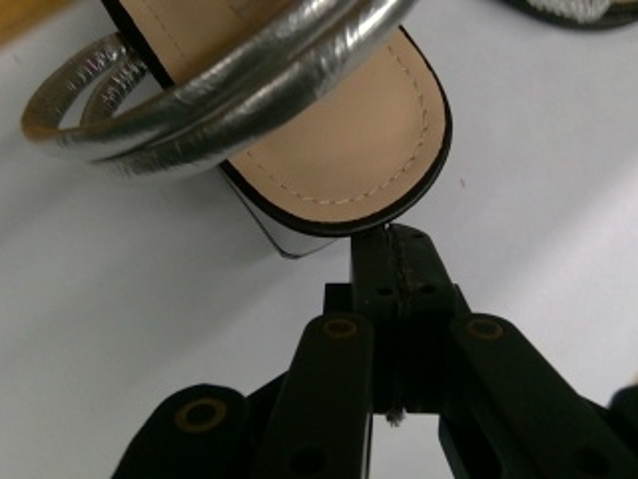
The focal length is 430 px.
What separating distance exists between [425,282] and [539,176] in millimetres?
122

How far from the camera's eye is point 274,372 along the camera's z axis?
0.523 feet

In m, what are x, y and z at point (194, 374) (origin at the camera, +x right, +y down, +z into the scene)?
(-0.044, 0.048, 0.156)

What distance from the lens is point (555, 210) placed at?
6.98 inches

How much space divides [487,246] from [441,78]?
0.230 ft

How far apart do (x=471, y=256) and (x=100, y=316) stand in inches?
5.46

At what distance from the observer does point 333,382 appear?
61mm

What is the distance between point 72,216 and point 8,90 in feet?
0.15

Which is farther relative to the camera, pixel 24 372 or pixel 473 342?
pixel 24 372

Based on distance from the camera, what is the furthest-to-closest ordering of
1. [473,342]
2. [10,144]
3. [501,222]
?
1. [501,222]
2. [10,144]
3. [473,342]

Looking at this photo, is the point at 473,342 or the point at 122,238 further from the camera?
the point at 122,238

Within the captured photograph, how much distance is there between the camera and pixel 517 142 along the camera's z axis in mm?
175

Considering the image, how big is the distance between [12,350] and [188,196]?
7.5 centimetres

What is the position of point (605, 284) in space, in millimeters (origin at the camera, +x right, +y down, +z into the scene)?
(126, 20, 181)

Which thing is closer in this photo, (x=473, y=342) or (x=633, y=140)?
(x=473, y=342)

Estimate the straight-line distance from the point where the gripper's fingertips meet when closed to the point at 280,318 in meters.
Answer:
0.06

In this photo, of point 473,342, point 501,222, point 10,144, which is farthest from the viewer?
point 501,222

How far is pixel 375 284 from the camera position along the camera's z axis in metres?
0.09

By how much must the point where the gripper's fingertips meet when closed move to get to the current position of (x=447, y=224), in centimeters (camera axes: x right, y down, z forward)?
(3.4, -1.4, 5.8)

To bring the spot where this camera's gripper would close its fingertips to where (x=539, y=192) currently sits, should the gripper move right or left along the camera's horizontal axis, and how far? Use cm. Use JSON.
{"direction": "right", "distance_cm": 7.5}

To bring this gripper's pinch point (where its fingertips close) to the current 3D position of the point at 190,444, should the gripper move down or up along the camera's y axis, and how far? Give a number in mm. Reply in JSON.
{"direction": "down", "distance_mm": 17}

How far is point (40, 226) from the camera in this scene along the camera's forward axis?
149 mm

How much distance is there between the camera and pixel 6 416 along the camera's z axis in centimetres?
14.8

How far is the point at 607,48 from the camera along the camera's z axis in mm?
182

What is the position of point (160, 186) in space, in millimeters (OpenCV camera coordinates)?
(-55, -18, 155)

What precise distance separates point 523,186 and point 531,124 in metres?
0.03

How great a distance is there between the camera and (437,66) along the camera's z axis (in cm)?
16.9
